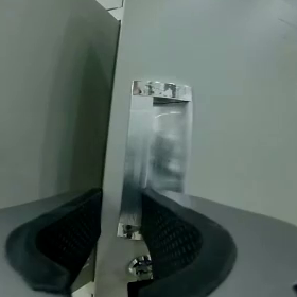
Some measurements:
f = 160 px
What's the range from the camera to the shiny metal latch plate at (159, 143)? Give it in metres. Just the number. 0.115
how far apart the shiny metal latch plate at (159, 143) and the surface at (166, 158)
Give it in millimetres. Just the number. 12
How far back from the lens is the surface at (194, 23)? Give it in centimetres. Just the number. 10.6
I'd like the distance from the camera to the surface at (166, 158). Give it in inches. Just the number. 4.6
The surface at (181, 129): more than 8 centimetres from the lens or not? Yep
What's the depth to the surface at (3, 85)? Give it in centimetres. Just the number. 8.9
